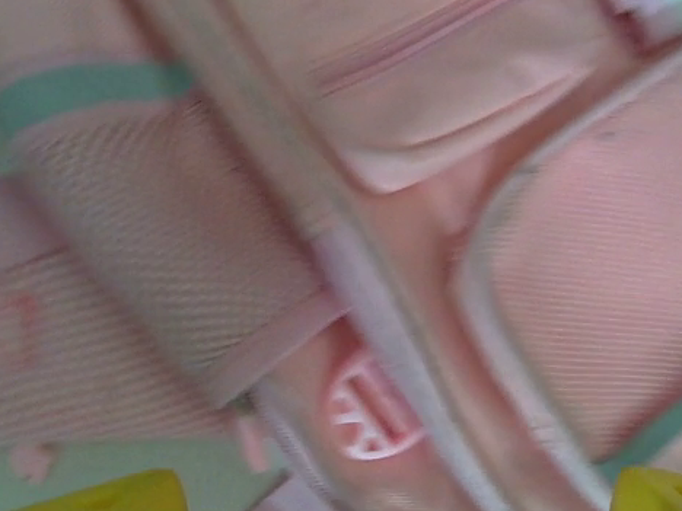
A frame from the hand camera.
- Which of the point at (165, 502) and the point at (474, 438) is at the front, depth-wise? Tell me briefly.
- the point at (165, 502)
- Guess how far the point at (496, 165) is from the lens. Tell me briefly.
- 17.9 centimeters, roughly.
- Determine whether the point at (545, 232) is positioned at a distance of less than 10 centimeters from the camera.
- no
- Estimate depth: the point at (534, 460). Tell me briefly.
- Estimated at 16.2 centimeters.
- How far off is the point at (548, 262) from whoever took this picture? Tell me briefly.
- About 16.6 centimeters from the camera.
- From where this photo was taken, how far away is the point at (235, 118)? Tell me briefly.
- Roughly 15.9 centimeters.
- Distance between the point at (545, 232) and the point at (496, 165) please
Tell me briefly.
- That's roughly 2.8 centimeters.
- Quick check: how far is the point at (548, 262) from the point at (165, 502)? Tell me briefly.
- Around 12.4 centimeters.
